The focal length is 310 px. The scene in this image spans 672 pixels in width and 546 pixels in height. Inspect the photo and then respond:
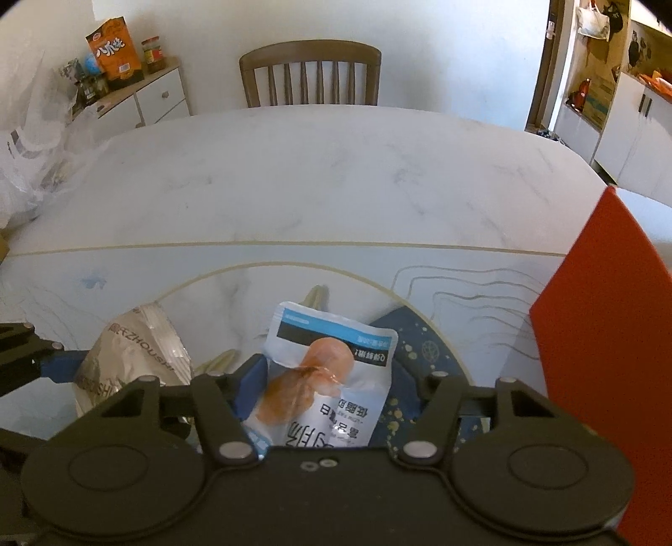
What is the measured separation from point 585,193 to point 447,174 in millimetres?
202

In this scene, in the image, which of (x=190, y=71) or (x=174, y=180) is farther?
(x=190, y=71)

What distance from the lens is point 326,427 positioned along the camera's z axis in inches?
5.39

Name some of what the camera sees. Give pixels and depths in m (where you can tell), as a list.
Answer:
- white sausage pouch (332,370): 0.143 m
- orange box (609,357)
- placemat (420,349): 0.173 m

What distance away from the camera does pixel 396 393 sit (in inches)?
6.08

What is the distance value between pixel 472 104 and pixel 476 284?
1043mm

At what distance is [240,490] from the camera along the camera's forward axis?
0.144 feet

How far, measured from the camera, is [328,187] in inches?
10.72

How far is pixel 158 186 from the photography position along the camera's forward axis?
29.4 centimetres

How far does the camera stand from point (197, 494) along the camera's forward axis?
40 millimetres

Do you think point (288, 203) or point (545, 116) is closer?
point (288, 203)

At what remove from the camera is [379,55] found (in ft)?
2.48

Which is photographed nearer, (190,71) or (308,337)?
(308,337)

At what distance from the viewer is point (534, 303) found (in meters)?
0.18

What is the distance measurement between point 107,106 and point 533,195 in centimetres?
91.2

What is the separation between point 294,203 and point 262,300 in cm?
10.1

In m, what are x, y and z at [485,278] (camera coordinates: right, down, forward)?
(0.111, -0.006, 0.204)

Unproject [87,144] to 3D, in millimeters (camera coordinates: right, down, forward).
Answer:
(-421, -249, 378)
